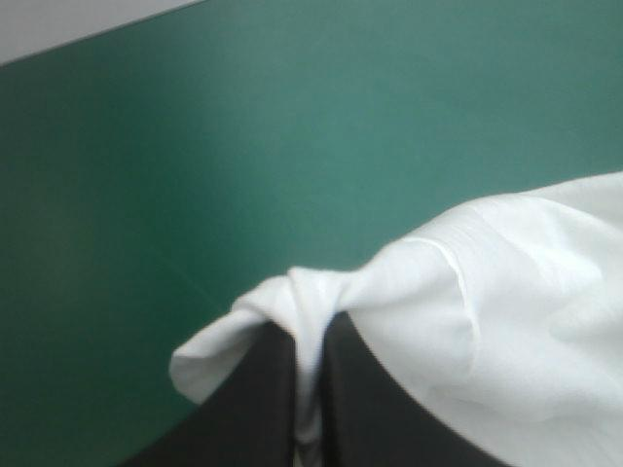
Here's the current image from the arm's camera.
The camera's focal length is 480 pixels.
1. How far is the surface at [217, 170] from me, looking through this camera? (in cm) Reply in plain English.
Its depth is about 40.3 cm.
2. How far is the surface at [226, 268] from me, looking through this camera? (in cm) Reply in plain English.
Its depth is about 36.9 cm.
3. How far is the surface at [238, 47] from me, looking through this camera? (in cm) Reply in plain English.
Its depth is about 45.1 cm.
4. How far is the surface at [396, 46] from me, looking through this camera? (in cm) Reply in plain English.
Its depth is about 43.6 cm.
5. How far is the surface at [357, 438] from me, looking through this camera? (in cm) Reply in plain English.
Its depth is about 6.4 cm.
